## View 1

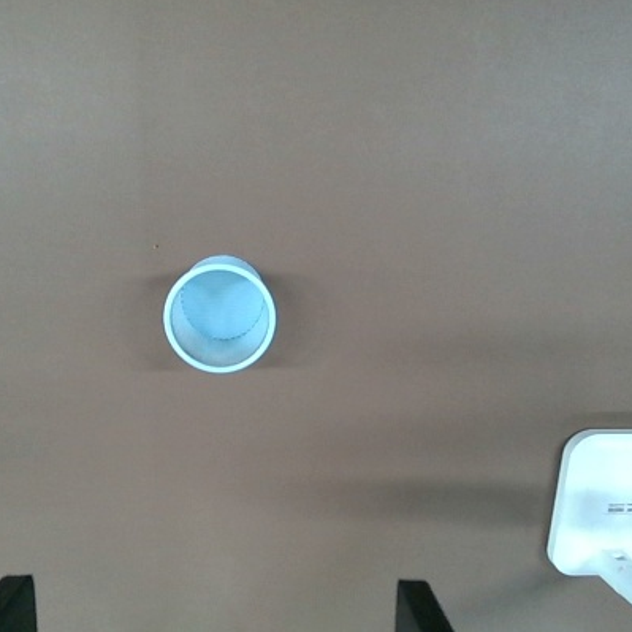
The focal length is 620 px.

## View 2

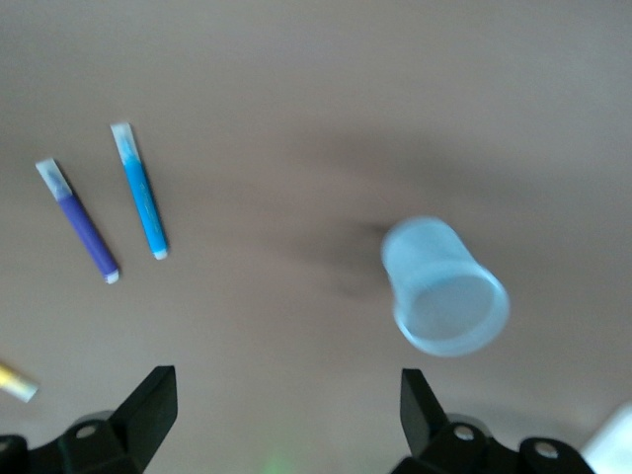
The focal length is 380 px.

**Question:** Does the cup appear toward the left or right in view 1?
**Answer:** left

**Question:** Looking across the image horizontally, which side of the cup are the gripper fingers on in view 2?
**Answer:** left

